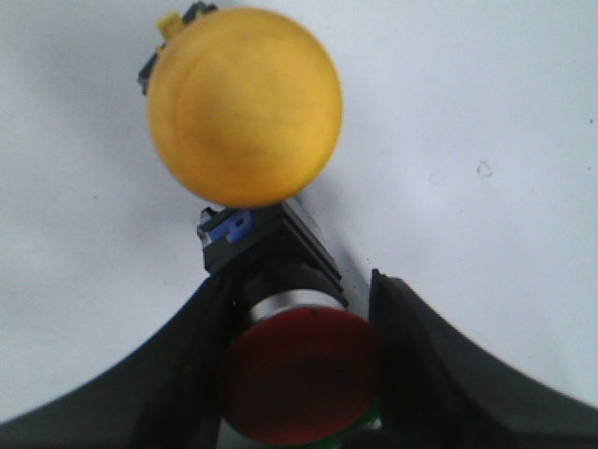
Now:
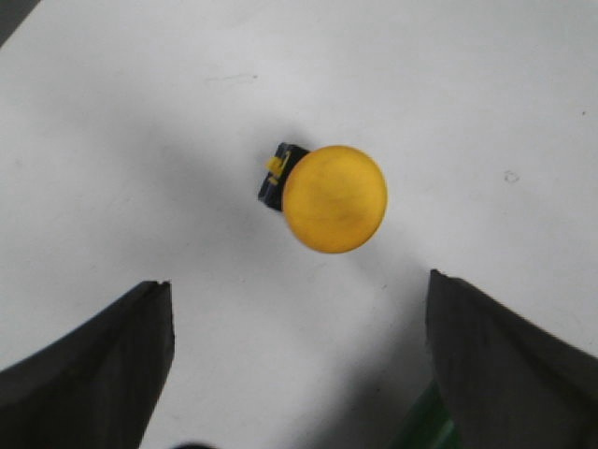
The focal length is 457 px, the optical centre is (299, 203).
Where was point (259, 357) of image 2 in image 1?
[88, 306]
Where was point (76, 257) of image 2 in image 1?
out of view
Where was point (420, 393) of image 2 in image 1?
hidden
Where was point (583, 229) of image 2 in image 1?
[536, 250]
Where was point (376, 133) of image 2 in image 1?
[344, 46]
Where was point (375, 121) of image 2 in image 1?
[349, 28]
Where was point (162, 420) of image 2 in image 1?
out of view
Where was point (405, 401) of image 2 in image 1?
hidden
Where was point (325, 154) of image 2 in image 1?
[251, 22]
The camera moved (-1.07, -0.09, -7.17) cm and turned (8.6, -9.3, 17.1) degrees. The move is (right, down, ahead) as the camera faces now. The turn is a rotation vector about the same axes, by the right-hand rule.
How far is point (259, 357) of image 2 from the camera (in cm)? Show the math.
Match in image 1: (88, 306)
Lens distortion: small
With the camera's turn undone = (88, 306) rotated by (-8.6, 9.3, -17.1) degrees = (211, 420)
Parallax in y = 420 - 357 = 63 px
Pixels from centre = 420 - 203 = 217 px
Depth = (focal length * move down - pixels from centre * move ahead) / parallax = (457 * (-0.09) - 217 * (-7.17)) / 63 = (-41.13 - (-1555.89)) / 63 = 1514.76 / 63 = 24.0 cm
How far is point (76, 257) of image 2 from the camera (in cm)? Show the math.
Match in image 1: out of view, so can't triangulate
Depth by eye: about 21.7 cm
